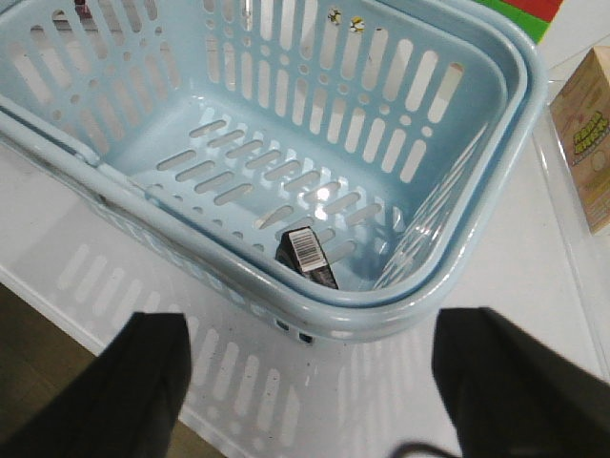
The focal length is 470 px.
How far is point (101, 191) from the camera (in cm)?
21.9
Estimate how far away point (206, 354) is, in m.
0.367
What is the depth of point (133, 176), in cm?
43.3
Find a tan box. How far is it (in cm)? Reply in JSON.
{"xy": [581, 107], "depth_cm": 45.4}
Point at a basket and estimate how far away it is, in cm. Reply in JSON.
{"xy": [216, 126], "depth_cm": 46.9}
